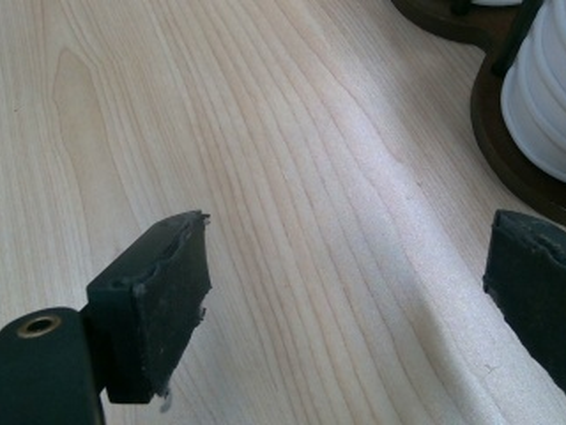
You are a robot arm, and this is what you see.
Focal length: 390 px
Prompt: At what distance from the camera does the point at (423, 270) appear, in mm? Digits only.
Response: 145

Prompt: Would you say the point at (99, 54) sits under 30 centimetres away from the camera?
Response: yes

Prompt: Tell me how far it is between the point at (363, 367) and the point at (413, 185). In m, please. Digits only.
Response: 0.075

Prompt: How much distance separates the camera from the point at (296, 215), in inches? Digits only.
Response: 6.4

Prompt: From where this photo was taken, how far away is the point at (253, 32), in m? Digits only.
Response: 0.202

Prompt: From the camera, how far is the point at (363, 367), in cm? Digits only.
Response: 13.8

